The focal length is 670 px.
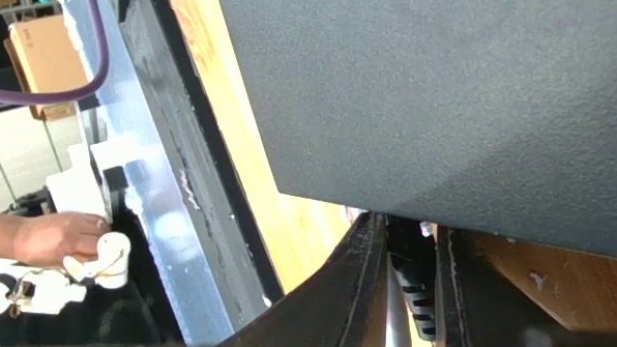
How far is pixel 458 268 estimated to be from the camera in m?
0.104

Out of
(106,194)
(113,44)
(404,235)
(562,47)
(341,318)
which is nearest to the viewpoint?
(562,47)

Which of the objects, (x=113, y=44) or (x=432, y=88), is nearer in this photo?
(x=432, y=88)

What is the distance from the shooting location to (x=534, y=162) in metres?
0.076

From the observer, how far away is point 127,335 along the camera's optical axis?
0.950 m

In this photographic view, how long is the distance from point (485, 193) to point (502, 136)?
11 mm

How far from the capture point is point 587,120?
6.5cm

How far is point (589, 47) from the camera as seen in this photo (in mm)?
62

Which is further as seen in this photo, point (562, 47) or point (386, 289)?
point (386, 289)

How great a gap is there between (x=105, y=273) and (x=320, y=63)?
0.890m

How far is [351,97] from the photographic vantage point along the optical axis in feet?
0.385

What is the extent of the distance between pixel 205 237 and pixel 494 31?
39.3 cm

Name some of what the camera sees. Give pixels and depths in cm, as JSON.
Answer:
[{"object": "plug", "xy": [415, 300], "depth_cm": 14.7}]

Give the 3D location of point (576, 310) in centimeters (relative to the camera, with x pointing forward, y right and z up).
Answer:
(11.8, 4.9, -2.5)

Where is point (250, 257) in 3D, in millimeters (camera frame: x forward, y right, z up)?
(368, -29, -45)

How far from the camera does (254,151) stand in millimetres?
294

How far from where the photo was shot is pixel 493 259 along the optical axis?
0.137 metres

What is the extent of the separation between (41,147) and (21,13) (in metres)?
1.411
